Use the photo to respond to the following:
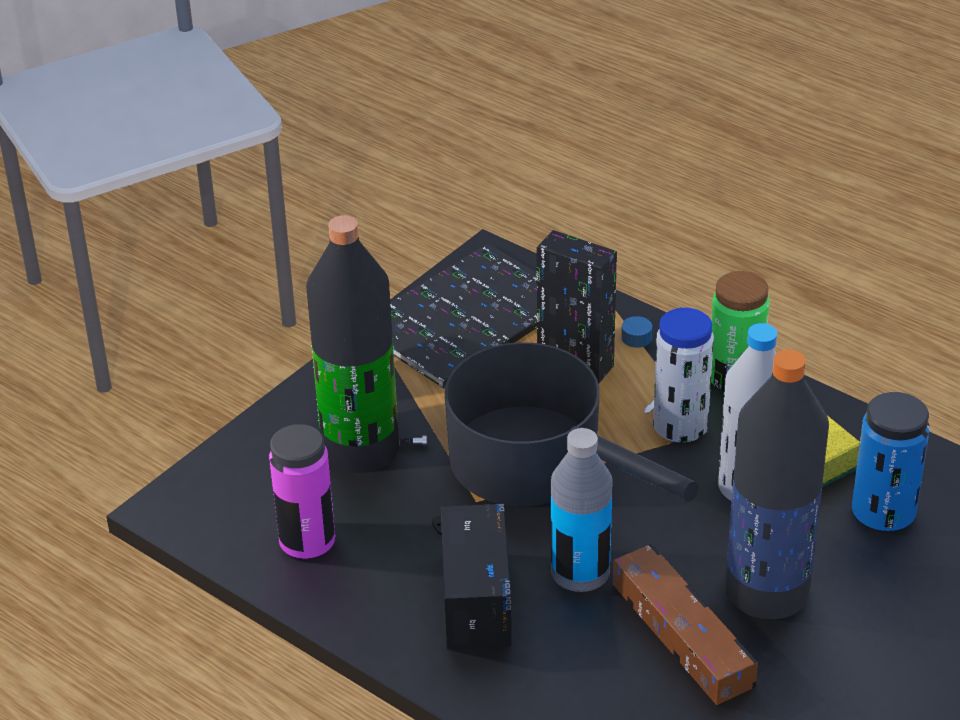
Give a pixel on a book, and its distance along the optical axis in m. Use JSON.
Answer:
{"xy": [464, 312], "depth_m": 2.514}

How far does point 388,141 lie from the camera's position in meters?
4.482

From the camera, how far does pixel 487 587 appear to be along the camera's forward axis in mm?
2072

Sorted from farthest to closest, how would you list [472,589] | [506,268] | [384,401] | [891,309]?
[891,309]
[506,268]
[384,401]
[472,589]

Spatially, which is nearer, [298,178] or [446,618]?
[446,618]

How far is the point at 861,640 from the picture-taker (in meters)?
2.108

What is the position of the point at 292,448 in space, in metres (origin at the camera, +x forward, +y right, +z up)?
(2.131, -0.192, -0.091)

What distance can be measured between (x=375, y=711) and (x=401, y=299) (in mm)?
954

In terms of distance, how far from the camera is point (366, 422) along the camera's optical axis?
89.38 inches

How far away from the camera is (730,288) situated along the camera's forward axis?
233.5 centimetres

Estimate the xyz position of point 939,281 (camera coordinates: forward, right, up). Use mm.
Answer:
(4064, 900, 154)

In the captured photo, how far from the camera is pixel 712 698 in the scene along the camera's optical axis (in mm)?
2049

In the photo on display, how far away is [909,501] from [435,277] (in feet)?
2.225

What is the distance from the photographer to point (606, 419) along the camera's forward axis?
7.793 feet

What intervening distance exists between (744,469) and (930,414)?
1.824 metres

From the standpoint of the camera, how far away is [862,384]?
3.832m

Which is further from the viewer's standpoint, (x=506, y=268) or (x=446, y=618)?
(x=506, y=268)

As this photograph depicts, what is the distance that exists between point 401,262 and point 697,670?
7.159 feet
